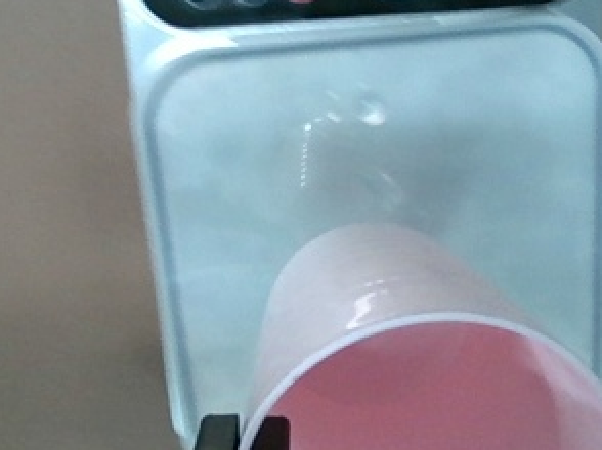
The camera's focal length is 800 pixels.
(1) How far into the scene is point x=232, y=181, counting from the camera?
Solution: 9.5 inches
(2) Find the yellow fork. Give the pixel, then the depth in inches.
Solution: No yellow fork visible
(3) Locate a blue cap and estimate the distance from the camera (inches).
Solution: Not in this picture
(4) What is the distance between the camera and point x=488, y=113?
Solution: 9.2 inches
